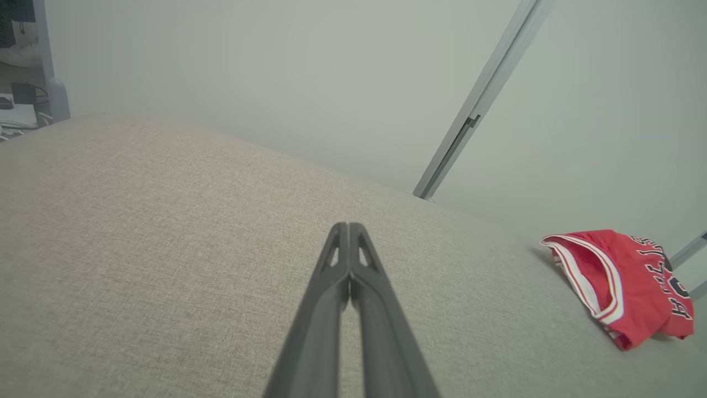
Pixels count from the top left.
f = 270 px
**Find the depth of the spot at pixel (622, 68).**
24.1 inches

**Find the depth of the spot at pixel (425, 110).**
26.4 inches

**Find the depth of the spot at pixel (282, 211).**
11.8 inches

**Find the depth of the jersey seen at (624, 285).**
14.6 inches

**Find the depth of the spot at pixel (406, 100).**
25.8 inches

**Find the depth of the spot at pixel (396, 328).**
2.5 inches

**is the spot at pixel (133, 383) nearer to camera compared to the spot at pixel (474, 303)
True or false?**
true

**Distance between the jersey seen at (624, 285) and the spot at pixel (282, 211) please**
19.0 inches

